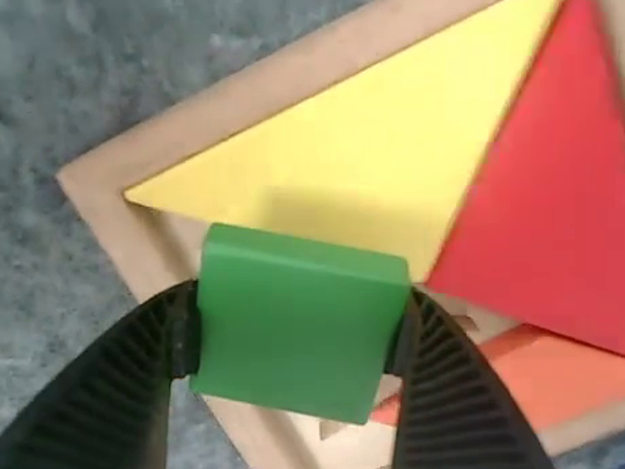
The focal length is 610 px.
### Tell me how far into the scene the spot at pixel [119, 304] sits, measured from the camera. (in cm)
15.1 centimeters

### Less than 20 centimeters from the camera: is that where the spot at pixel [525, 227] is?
yes

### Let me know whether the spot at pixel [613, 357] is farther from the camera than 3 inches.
yes

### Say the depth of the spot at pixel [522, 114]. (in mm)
132 millimeters

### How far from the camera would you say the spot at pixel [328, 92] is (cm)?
12.7 centimeters

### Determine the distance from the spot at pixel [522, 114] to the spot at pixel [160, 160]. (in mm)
78 millimeters

